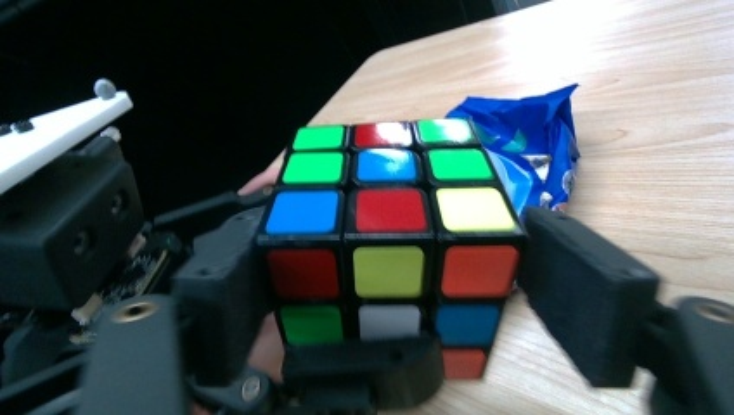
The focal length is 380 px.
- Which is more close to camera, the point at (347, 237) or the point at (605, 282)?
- the point at (605, 282)
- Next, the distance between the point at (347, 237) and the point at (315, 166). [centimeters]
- 3.0 cm
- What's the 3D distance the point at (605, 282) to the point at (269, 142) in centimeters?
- 113.7 cm
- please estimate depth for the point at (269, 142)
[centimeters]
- 113.2 cm
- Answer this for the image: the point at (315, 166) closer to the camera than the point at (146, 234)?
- yes
